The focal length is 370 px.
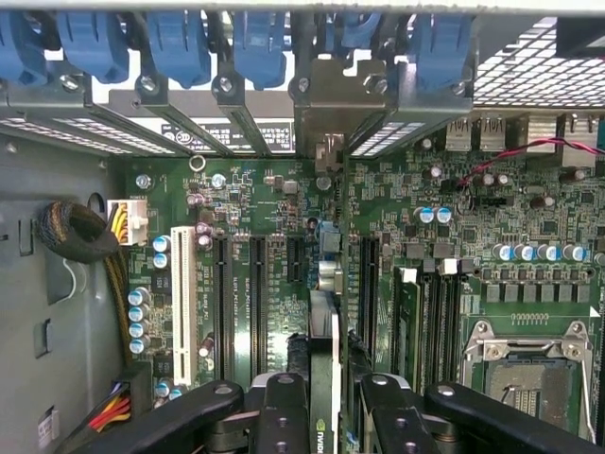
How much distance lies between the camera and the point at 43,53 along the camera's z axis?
91mm

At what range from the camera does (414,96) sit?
0.321 feet

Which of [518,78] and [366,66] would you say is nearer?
[366,66]

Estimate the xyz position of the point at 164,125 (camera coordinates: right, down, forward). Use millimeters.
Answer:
(-49, -38, 133)

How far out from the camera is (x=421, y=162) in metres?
0.21

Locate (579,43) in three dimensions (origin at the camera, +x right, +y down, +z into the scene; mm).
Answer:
(57, -39, 76)

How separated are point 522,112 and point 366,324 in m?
0.13

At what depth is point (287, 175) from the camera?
0.21 metres

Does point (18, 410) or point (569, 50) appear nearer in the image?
point (569, 50)

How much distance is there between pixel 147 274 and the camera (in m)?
0.21

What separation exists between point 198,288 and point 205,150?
0.08 meters

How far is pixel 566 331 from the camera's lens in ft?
0.70

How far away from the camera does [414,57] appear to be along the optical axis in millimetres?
90

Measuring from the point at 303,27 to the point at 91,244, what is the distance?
12.4cm

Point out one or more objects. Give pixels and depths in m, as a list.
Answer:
- gpu [321, 331]: 0.141 m
- open processor socket [529, 378]: 0.215 m
- green motherboard [529, 237]: 0.210 m

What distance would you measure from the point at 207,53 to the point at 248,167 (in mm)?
118

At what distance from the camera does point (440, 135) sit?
19.6 cm

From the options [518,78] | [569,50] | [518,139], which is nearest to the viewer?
[569,50]
